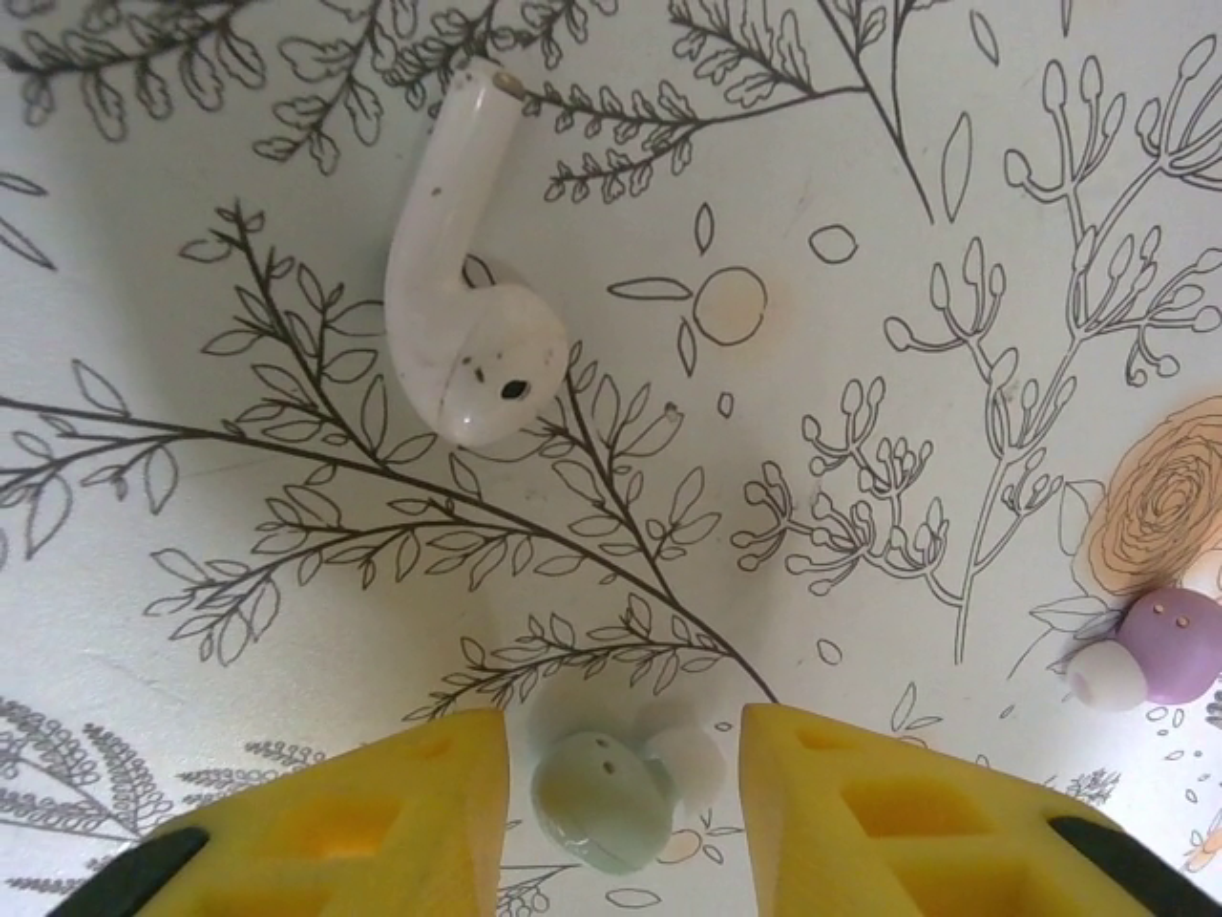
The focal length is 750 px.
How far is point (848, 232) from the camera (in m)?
0.08
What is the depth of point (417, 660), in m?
0.09
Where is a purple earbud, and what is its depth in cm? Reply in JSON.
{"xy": [1169, 646], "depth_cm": 12.8}
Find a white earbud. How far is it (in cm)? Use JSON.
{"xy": [468, 316], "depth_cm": 6.4}
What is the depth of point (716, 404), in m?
0.09
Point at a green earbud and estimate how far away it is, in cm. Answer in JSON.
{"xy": [610, 803], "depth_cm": 9.4}
